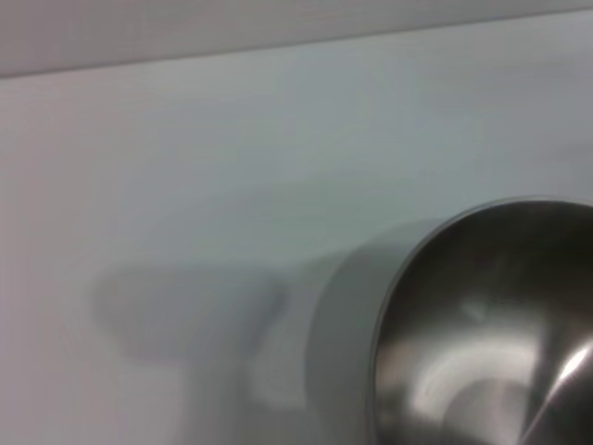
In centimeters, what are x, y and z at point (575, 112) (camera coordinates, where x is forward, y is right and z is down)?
(45.5, 22.8, -9.0)

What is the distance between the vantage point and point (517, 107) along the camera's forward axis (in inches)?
17.73

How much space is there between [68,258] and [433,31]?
354 mm

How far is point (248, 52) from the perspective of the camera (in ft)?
1.501

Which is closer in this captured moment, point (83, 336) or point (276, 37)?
point (83, 336)

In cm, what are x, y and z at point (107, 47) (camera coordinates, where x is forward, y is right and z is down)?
(43.3, -13.9, -13.5)

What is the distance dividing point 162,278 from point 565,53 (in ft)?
1.299

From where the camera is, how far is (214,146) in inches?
15.77

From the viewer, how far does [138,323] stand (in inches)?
12.96

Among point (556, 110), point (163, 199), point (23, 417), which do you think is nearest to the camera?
point (23, 417)

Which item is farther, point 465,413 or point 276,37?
point 276,37

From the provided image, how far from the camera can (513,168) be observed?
41.4 cm

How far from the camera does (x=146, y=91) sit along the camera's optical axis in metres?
0.424

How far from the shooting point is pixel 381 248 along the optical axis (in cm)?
36.6

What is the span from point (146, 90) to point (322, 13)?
15.4cm

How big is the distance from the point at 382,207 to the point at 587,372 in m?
0.155

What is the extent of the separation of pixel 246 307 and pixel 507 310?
150mm

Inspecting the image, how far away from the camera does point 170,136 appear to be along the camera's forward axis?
0.402 m

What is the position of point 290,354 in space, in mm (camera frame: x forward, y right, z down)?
(324, 0, 75)

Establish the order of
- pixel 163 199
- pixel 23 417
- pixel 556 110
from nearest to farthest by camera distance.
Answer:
pixel 23 417, pixel 163 199, pixel 556 110

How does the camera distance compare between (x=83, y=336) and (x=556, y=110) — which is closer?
(x=83, y=336)

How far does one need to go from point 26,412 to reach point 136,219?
0.415ft

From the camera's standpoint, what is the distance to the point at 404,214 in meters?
0.382
